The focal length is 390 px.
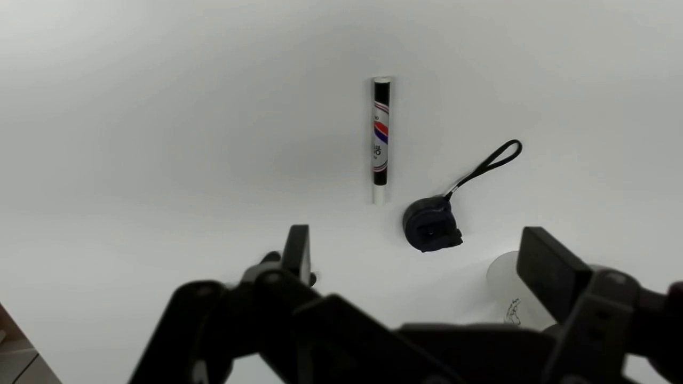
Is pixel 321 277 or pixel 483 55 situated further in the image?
pixel 321 277

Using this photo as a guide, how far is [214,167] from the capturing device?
436 mm

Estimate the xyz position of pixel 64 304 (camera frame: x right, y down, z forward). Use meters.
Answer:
(-0.363, 0.144, 0.511)

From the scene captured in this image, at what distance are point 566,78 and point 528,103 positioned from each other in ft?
0.143

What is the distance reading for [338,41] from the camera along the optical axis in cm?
38.5

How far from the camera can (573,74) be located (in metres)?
0.412

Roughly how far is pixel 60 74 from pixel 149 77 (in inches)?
3.30

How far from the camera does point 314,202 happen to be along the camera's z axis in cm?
46.5

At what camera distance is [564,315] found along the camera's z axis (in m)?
0.131

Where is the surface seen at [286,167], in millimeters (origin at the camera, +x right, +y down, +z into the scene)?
(-64, -31, 441)

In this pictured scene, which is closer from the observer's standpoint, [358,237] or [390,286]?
[358,237]

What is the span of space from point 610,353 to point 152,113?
0.428 m

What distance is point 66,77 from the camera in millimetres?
385

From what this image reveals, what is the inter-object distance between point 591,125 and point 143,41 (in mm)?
478

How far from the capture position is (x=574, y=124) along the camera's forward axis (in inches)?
17.20

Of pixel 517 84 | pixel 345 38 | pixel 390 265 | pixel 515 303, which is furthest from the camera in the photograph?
pixel 390 265

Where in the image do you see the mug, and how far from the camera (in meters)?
(501, 283), 0.487 meters

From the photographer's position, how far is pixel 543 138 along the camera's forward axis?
0.443 meters
